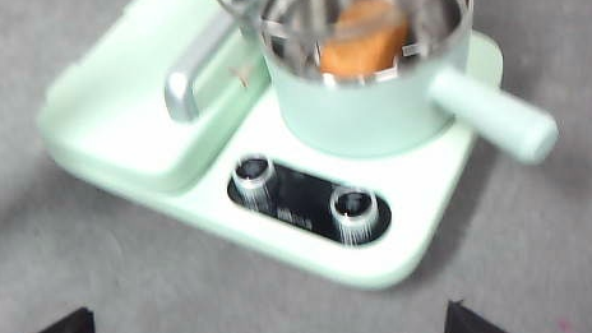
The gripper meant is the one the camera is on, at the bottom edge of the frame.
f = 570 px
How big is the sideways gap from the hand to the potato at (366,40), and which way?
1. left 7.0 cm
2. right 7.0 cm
2

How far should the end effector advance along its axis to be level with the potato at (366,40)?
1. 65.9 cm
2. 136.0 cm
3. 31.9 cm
3

